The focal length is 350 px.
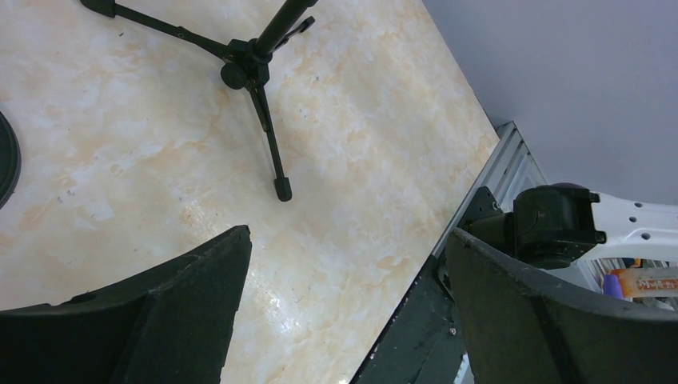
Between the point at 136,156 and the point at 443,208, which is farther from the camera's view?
the point at 443,208

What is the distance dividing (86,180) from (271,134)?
140mm

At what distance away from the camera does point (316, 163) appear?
35.6 centimetres

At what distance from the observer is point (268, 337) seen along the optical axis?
0.283 metres

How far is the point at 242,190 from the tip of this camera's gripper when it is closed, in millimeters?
176

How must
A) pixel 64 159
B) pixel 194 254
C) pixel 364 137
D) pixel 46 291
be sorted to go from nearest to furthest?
pixel 194 254 → pixel 46 291 → pixel 64 159 → pixel 364 137

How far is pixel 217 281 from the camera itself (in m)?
0.112

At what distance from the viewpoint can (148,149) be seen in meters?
0.260

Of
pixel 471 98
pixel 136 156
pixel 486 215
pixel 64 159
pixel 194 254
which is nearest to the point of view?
pixel 194 254

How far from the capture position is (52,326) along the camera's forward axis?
0.165 feet

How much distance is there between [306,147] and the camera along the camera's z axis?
1.158ft

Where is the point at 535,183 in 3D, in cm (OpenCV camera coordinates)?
(37.4, -1.7, 67.3)

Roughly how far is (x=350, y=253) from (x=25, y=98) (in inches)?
11.03

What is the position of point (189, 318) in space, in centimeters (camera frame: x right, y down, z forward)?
(-4.2, 3.4, 9.3)

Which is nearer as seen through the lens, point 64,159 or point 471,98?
point 64,159

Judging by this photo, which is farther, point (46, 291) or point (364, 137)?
point (364, 137)

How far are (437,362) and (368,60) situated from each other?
0.377 meters

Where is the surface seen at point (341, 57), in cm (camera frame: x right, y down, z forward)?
(-0.3, -16.3, 41.8)

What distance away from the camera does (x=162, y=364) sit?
80 mm

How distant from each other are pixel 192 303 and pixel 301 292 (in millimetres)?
225

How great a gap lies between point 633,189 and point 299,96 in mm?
636

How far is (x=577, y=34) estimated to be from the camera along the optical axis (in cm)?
54.1

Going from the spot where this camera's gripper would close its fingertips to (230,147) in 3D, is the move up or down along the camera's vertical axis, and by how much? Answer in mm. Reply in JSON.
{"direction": "up", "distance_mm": 58}

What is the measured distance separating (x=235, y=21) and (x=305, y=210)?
0.197m

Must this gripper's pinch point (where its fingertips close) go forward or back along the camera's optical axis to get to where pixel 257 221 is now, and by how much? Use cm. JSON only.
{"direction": "forward", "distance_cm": 15.2}

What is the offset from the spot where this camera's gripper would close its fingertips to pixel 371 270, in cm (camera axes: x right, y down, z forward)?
(2.9, 6.4, 21.9)

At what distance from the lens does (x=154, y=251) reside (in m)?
0.247
